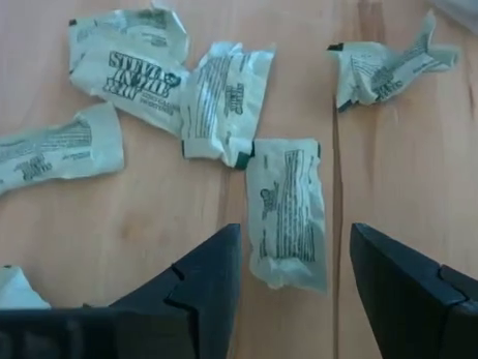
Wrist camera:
In the image from the wrist camera, what shift lines the gripper up on the pale green packet @ (380, 71)?
A) right 3.2 centimeters; down 5.1 centimeters
B) right 3.2 centimeters; up 5.1 centimeters
C) left 3.2 centimeters; up 5.1 centimeters
D) left 3.2 centimeters; down 5.1 centimeters
Answer:
B)
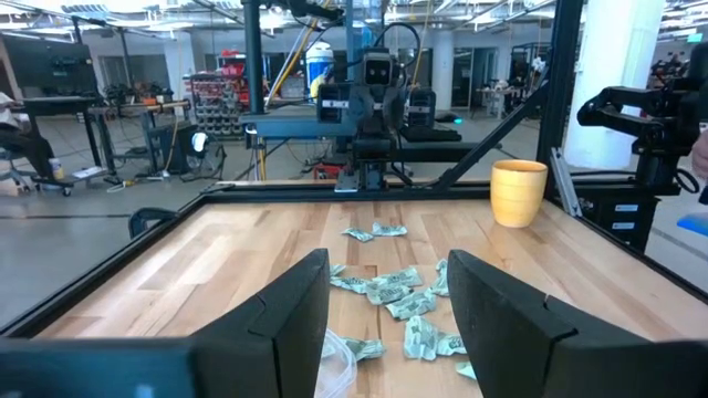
In the image from the wrist camera, what shift lines the gripper up on the green-white packet @ (367, 348)?
A) left 0.2 centimeters; down 15.4 centimeters
B) left 0.2 centimeters; up 15.4 centimeters
Answer:
A)
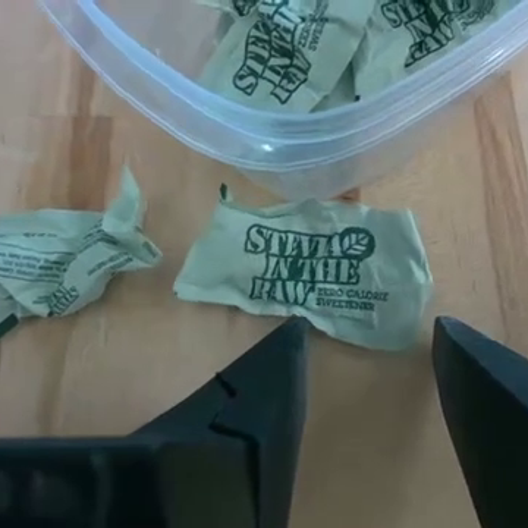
In the image from the wrist camera, what shift lines the gripper up on the pale green packet @ (320, 261)?
Answer:
Left 1.4 centimeters; up 1.7 centimeters.
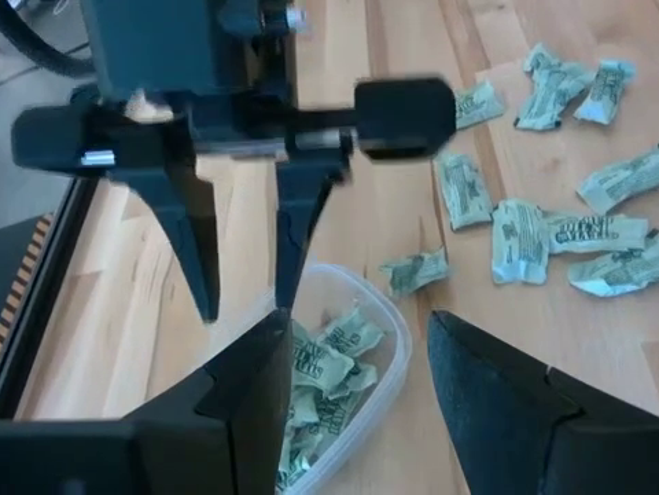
In the image from the wrist camera, what shift lines the gripper up on the green-white packet @ (633, 176)?
A) left 17.3 centimeters; up 0.9 centimeters
B) right 17.3 centimeters; up 0.9 centimeters
Answer:
B)
